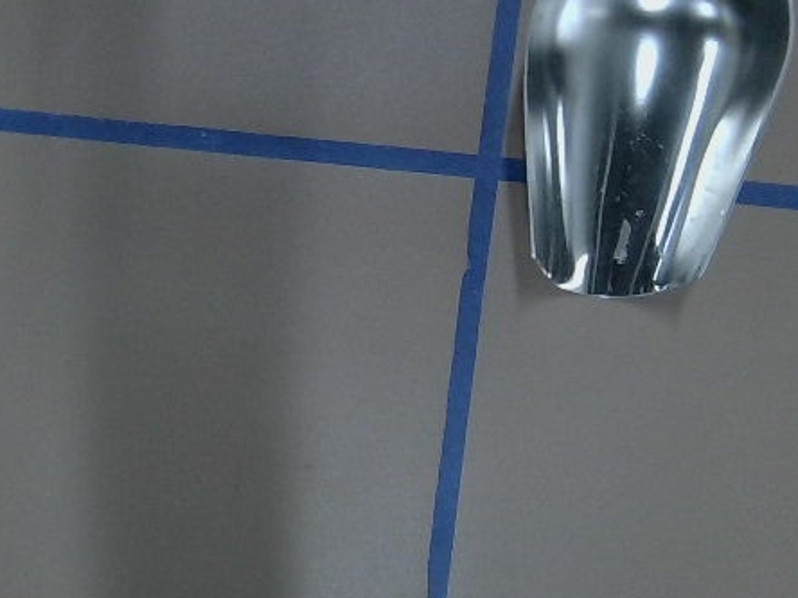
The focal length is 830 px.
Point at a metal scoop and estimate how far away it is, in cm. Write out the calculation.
Location: (653, 105)
Edge pixels: (523, 102), (773, 102)
Size in pixels = 773 - 523 = 250 px
True size ~ 9.3 cm
Distance = focal length * true size / size in pixels = 830 * 9.3 / 250 = 30.9 cm
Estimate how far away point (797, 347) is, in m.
0.355
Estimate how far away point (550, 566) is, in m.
0.367
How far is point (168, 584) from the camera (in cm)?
37.7
